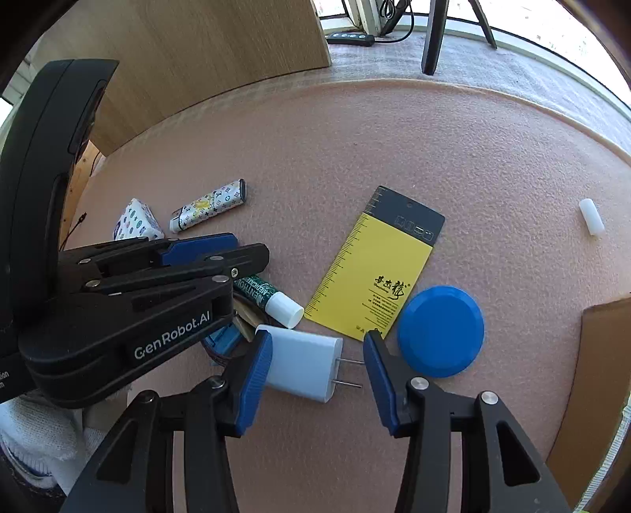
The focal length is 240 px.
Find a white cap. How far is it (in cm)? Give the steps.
Pixel: (281, 307)
Edges: (269, 299), (299, 321)
Span in pixels = √((299 - 269)² + (321 - 299)²) = 37 px
True span ≈ 2.1 cm
Distance = focal length · true span / span in pixels = 240 · 2.1 / 37 = 13.6 cm
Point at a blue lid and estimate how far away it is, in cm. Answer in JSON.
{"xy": [441, 324], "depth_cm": 11.2}
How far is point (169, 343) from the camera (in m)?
0.066
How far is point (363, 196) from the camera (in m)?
0.154
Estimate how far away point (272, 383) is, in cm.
11.8
